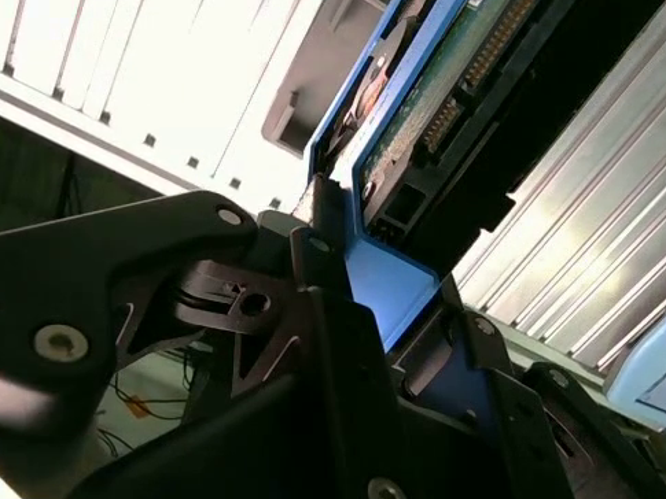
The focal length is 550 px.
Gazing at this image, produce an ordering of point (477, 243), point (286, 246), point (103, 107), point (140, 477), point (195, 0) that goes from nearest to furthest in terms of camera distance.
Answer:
point (140, 477) < point (286, 246) < point (195, 0) < point (103, 107) < point (477, 243)

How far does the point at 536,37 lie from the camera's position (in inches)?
4.37

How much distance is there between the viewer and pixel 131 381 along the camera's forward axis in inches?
58.97

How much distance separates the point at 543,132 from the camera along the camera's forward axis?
119mm

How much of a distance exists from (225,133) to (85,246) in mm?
396

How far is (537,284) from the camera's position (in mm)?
538

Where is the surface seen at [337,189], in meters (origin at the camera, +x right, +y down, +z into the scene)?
(0.001, -0.017, 0.159)

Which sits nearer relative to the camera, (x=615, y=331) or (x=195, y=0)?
(x=195, y=0)

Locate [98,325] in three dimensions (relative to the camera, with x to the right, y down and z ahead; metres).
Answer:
(-0.032, 0.010, 0.073)

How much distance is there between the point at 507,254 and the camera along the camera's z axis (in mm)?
521

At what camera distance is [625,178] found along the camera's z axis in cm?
48.2

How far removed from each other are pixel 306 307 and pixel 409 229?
47 mm

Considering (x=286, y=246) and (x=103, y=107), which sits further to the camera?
(x=103, y=107)

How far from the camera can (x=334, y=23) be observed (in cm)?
38.9

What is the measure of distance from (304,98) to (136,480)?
16.16 inches

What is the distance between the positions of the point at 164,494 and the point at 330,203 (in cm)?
9.7

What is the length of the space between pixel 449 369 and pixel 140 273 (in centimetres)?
7.1

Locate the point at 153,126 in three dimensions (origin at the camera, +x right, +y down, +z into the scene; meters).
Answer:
(-0.152, -0.103, 0.463)

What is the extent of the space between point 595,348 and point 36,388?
610mm

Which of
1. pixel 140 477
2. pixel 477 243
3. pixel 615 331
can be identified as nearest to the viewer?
pixel 140 477

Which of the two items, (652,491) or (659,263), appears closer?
(652,491)

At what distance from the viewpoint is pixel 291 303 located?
103 mm

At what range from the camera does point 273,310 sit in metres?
0.112
